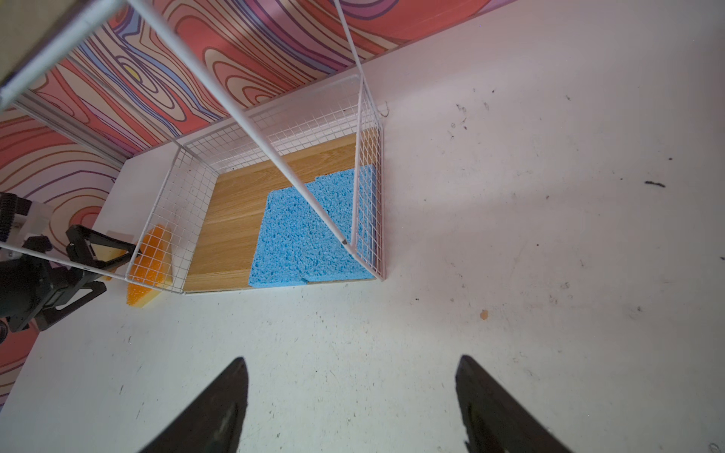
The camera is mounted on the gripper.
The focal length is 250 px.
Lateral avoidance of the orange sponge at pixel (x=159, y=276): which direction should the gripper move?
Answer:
right
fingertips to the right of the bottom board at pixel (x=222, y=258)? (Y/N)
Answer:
Y.
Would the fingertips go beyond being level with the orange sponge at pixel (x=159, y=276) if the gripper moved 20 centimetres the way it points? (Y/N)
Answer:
N.
